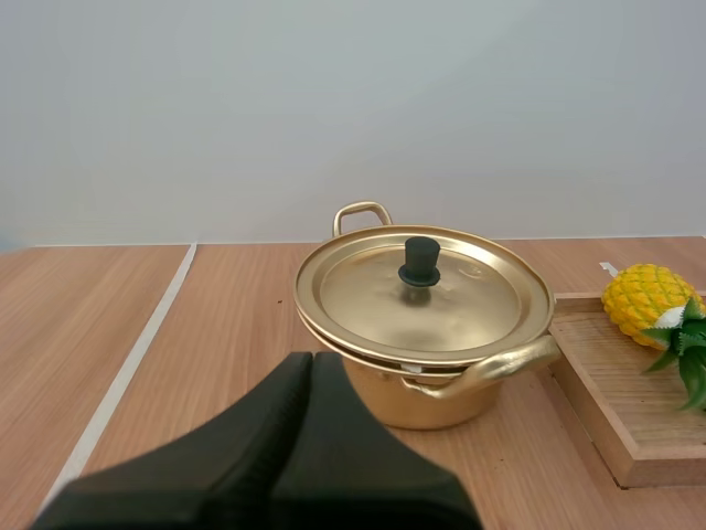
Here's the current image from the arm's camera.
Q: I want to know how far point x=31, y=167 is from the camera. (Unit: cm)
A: That's 43.4 centimeters.
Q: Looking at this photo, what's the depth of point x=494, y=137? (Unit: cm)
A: Close to 44.7 centimeters.
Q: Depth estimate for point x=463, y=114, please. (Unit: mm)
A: Somewhere near 432 millimeters.
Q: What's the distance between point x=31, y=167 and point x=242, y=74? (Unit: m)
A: They're about 0.241 meters apart.
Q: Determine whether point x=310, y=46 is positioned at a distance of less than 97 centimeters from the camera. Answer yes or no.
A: yes
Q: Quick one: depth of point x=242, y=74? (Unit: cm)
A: Estimated at 40.2 centimeters.
